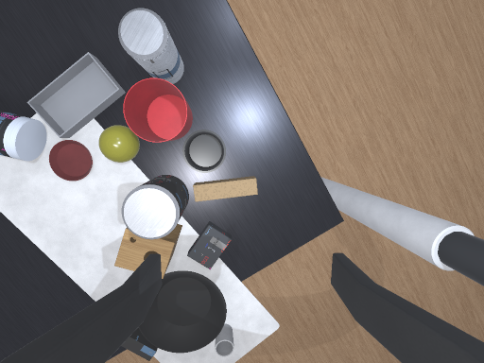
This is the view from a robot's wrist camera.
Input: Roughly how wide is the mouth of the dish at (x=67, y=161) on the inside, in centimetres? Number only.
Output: 6.3
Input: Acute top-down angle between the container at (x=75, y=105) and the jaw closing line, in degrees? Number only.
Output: 38
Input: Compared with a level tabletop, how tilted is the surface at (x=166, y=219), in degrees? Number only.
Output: 0
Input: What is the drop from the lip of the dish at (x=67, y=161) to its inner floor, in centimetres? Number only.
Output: 0.9
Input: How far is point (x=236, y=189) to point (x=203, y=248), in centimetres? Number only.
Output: 11.6
